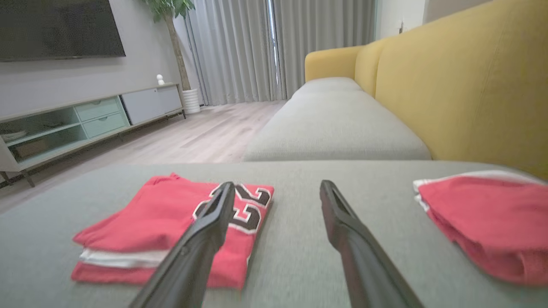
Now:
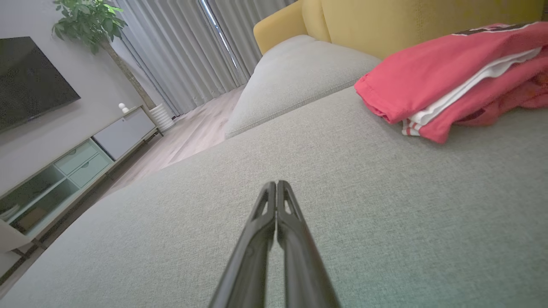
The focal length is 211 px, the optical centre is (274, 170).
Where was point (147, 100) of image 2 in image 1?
[184, 81]
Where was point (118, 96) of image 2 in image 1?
[159, 67]
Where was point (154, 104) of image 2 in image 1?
[189, 87]
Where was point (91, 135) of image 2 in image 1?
[120, 93]
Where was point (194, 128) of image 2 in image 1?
[216, 124]
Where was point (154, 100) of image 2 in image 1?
[191, 83]
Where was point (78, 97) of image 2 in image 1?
[123, 55]
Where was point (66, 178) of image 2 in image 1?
[79, 124]
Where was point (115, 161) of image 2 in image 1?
[132, 125]
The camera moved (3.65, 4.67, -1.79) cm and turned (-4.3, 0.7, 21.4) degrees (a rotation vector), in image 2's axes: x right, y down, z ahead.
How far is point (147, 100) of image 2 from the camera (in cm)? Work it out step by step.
Match in image 1: (184, 81)
Lens distortion: small
Without the rotation = (184, 81) rotated by (4.3, -0.7, -21.4) degrees = (148, 103)
Parallax in y = 103 − 100 = 3 px, too small to triangulate
Estimated depth ≈ 311.3 cm
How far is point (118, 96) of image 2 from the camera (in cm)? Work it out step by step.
Match in image 1: (159, 67)
Lens distortion: small
Without the rotation = (159, 67) rotated by (4.3, -0.7, -21.4) degrees = (118, 99)
Parallax in y = 99 − 96 = 3 px, too small to triangulate
Estimated depth ≈ 284.9 cm
